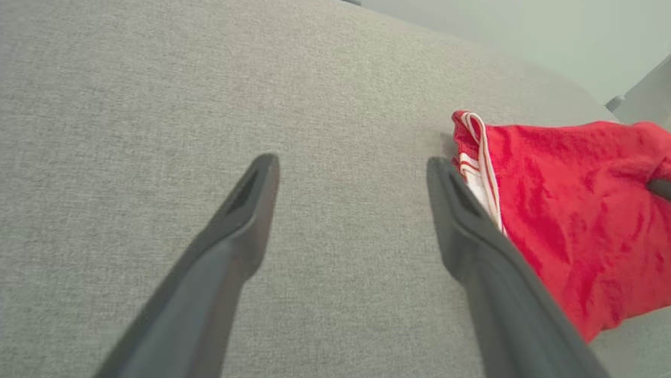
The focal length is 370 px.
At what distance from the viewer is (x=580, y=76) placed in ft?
3.473

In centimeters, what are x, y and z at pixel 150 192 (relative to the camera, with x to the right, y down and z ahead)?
(-10.7, 0.2, 21.6)

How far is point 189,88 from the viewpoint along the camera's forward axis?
0.266 m

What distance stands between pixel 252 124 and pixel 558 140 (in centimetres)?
25.8

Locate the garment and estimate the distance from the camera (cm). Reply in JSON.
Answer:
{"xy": [578, 206], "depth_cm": 29.1}

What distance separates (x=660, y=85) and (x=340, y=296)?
322.6cm

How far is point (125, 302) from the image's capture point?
189 millimetres

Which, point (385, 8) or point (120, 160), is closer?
point (120, 160)

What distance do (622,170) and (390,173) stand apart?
197mm

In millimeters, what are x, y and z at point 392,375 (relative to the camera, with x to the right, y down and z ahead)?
(34, 110, 228)

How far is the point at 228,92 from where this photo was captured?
276 mm

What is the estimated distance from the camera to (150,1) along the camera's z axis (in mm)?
307

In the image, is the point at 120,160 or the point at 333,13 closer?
the point at 120,160

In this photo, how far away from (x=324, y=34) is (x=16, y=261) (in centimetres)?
31.6

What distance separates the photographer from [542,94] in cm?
51.5

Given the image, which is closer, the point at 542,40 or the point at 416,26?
the point at 416,26

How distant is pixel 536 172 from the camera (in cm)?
30.3

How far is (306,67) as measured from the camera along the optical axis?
0.329m
